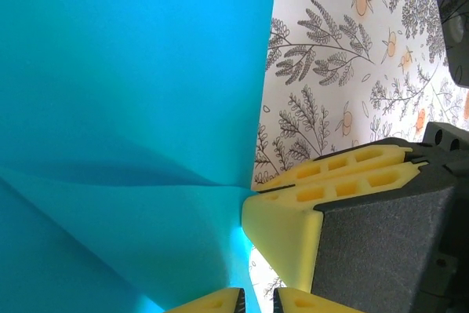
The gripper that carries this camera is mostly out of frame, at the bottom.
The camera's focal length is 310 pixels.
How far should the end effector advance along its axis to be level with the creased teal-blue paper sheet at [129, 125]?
1.7cm
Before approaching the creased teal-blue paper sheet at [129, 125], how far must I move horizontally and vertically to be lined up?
3.7cm to the left / 5.0cm up
